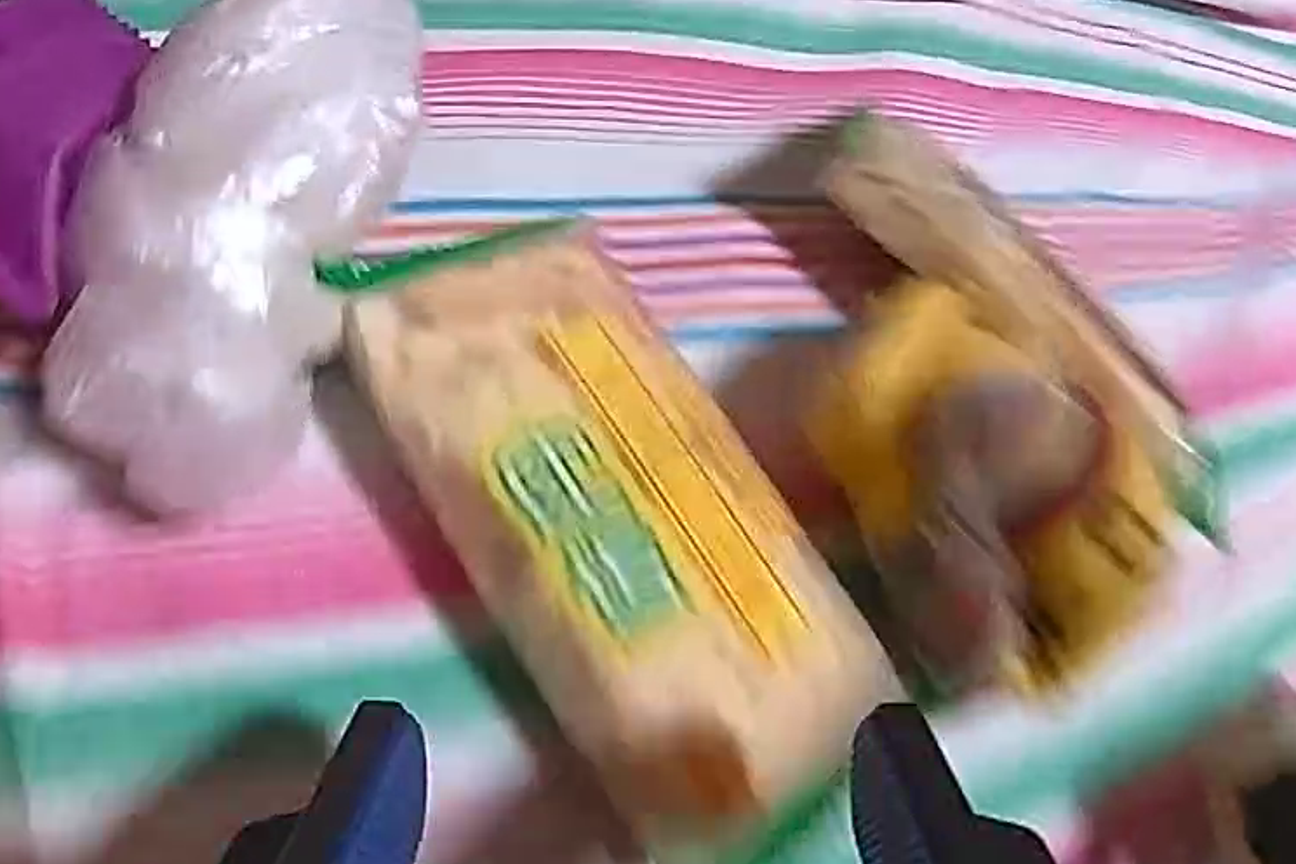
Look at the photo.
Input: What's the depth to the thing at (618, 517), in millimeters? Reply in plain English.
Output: Somewhere near 147 mm.
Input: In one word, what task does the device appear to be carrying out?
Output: Picking
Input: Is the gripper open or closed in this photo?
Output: The gripper is open, with its two jaws spread apart.
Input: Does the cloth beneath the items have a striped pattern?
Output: Yes, it is striped.
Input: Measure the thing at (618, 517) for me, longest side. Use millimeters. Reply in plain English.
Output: Looks like 97 mm.
